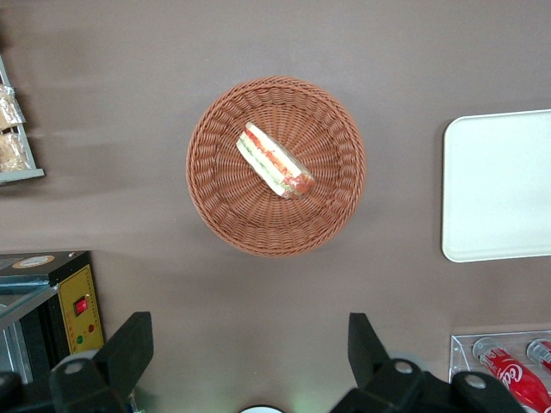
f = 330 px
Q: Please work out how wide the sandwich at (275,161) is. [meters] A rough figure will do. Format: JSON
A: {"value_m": 0.05}
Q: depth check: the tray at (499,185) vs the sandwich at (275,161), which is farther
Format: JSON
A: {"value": "tray"}
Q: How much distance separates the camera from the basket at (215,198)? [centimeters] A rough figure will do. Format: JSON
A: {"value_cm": 59}
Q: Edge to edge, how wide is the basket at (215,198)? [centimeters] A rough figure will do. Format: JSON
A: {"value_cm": 29}
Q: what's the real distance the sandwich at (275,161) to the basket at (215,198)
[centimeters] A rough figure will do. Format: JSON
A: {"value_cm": 15}
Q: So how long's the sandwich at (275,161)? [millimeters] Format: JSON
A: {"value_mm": 138}
